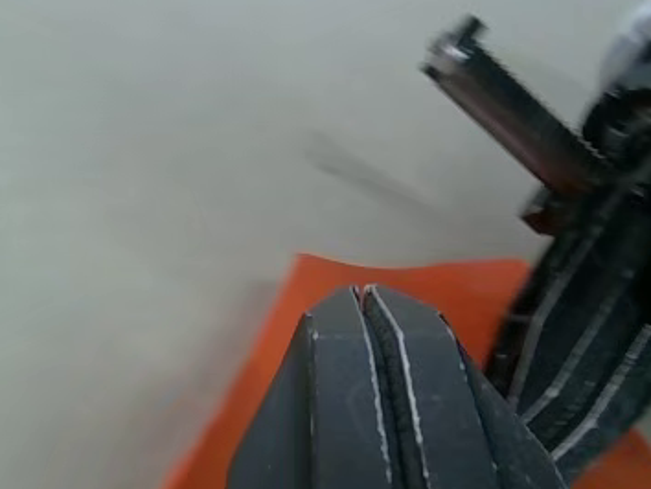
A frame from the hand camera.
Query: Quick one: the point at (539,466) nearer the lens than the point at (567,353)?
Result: yes
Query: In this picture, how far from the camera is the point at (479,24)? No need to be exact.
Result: 7 inches
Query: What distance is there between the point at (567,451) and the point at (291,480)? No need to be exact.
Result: 3 inches
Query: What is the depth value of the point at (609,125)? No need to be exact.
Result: 7 inches
